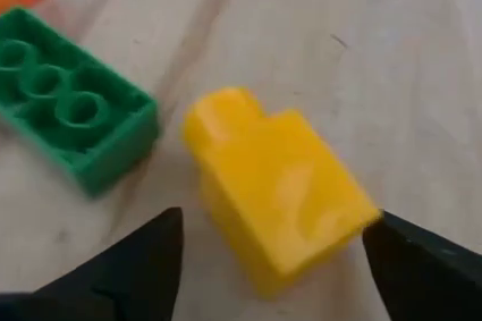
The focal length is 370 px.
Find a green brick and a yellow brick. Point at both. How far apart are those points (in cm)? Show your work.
Green brick: at (47, 90), depth ~ 11.3 cm
Yellow brick: at (280, 186), depth ~ 8.7 cm
Offset across the image ~ 7.5 cm
Depth offset = 11.3 - 8.7 = 2.6 cm
Total distance = sqrt(offset across the image**2 + depth offset**2) = sqrt(7.5**2 + 2.6**2) = 7.9 cm
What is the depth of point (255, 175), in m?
0.09
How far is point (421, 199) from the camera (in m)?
0.13
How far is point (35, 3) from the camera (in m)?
0.15
